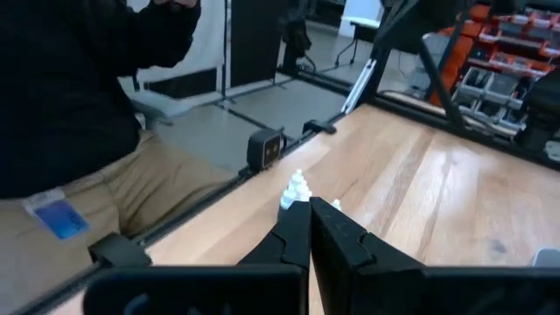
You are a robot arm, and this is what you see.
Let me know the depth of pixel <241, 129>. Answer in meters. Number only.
2.232
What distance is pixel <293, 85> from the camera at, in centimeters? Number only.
334.8
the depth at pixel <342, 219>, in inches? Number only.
3.3
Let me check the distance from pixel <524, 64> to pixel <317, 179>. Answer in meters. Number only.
2.162
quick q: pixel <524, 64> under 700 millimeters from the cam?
no
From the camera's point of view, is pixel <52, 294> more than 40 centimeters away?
no
